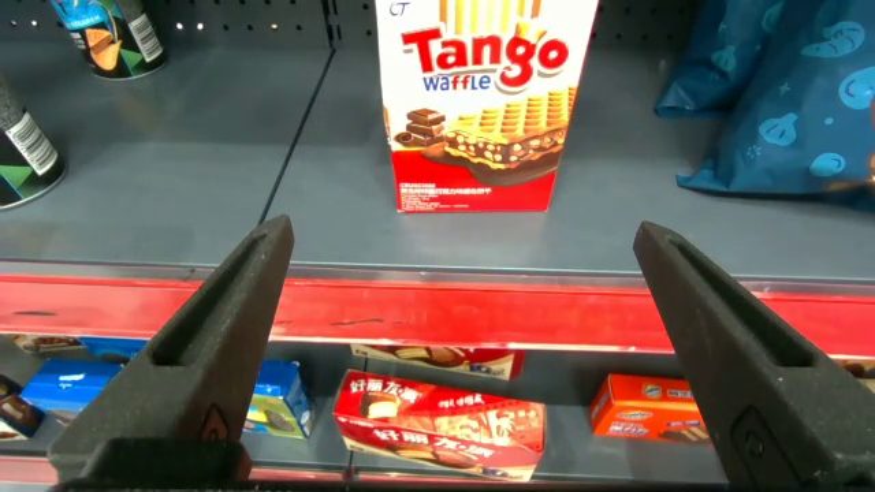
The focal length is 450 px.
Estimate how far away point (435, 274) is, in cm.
25.0
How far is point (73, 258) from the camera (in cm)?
26.0
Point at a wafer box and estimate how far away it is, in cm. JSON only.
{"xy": [477, 101], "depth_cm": 23.1}
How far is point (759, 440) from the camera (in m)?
0.075
